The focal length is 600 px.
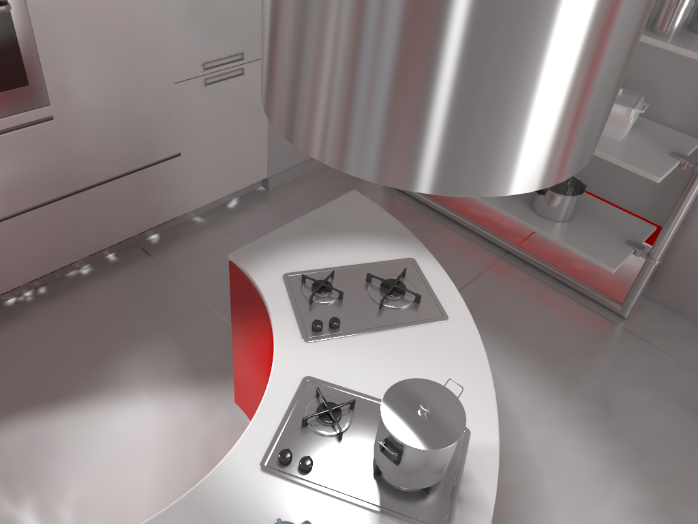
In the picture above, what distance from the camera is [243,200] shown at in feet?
12.2

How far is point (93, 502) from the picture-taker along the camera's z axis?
2.19 m

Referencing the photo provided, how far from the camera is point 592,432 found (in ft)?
8.67

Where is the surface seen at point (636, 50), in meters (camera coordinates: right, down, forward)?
(1.40, -1.03, 2.94)

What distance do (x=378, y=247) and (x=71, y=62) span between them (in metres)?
1.54

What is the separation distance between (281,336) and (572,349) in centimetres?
186

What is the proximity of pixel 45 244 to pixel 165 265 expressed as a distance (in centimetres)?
59

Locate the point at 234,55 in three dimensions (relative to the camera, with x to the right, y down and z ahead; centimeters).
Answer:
(-59, -106, 310)

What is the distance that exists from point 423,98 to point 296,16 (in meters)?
0.23

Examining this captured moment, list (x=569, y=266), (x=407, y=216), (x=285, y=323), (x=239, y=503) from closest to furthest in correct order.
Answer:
1. (x=239, y=503)
2. (x=285, y=323)
3. (x=569, y=266)
4. (x=407, y=216)

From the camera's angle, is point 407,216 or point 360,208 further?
point 407,216

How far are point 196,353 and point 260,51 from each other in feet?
5.31

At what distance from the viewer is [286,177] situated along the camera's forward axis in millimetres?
3891

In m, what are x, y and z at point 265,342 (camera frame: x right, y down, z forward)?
(-0.27, 0.26, 1.93)

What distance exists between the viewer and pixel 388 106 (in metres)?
0.86

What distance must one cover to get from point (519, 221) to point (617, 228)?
0.51 metres

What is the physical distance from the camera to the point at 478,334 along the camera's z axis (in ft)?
5.90

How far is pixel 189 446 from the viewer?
2.40 meters

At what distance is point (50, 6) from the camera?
92.0 inches

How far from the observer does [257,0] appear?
3.04 meters

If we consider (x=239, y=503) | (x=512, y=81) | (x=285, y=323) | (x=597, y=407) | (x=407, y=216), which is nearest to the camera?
(x=512, y=81)

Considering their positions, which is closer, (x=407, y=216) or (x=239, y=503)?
(x=239, y=503)

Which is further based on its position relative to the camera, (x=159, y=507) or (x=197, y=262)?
(x=197, y=262)
